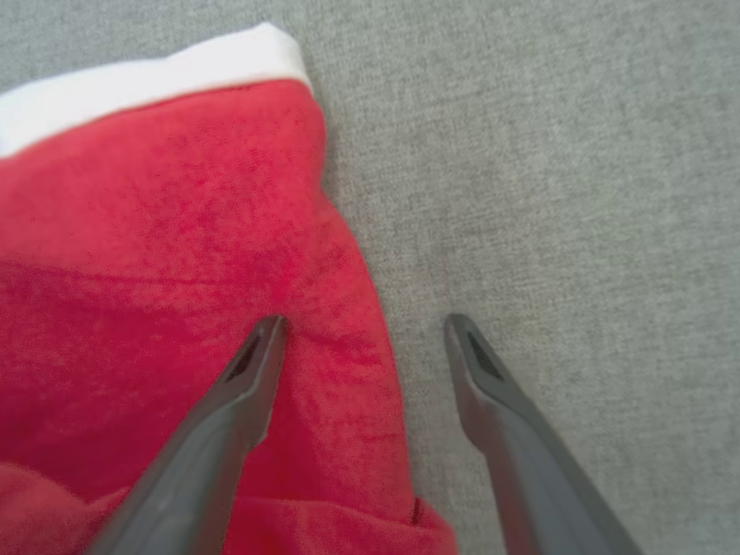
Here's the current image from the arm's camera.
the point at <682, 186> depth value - 3.4 inches
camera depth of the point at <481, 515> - 3.7 inches
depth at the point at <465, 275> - 3.8 inches
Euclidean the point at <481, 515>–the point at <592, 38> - 4.5 inches
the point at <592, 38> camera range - 3.6 inches
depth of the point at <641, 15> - 3.5 inches
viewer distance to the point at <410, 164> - 3.9 inches
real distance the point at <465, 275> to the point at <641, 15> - 2.8 inches
